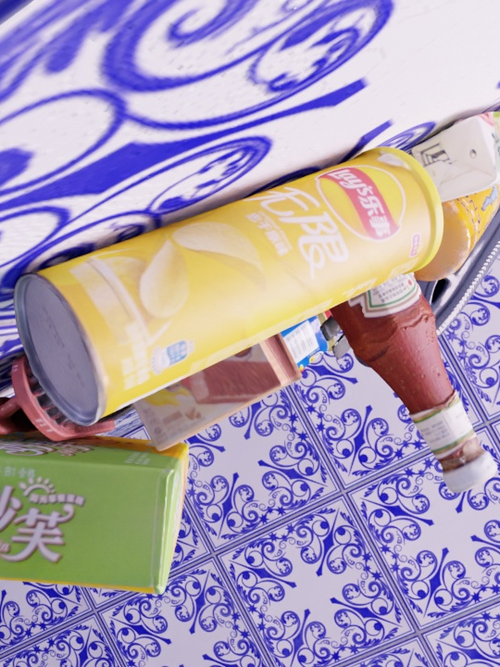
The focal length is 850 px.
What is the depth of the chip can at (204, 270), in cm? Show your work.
Edge pixels: (28, 359), (441, 208)
Real span across the view ≈ 21.3 cm
Span in the image = √((441 - 28)² + (359 - 208)²) = 440 px
Distance from the camera = focal length · real span / span in the image = 850 · 21.3 / 440 = 41.1 cm
